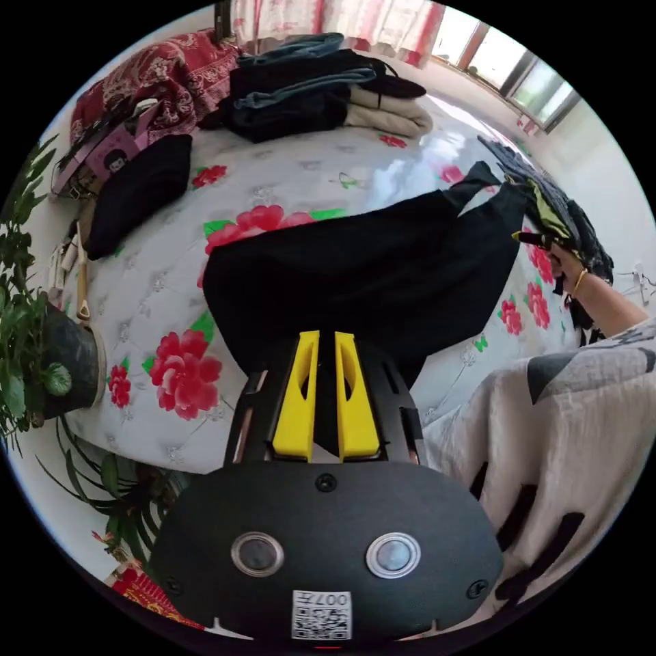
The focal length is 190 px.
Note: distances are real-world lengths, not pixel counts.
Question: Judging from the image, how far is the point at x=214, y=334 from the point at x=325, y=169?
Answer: 37 cm

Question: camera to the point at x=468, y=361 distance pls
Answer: 27 cm

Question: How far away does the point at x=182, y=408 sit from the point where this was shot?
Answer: 22 cm

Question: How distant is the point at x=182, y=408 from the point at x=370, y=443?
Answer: 29 cm

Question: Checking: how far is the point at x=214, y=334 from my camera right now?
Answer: 24 cm

